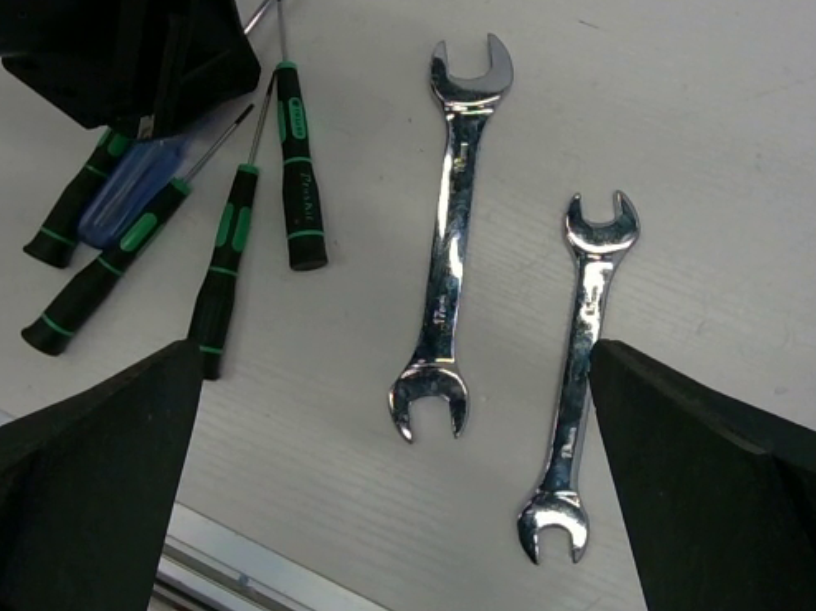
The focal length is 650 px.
If the robot grabbed at the view's centre and missed the metal strip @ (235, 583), which way should the next attempt move, right or left?
Answer:
left
Would a leftward sideways sweep of the gripper, in the camera's view, be the direction that could clip the metal strip?
Answer:
yes
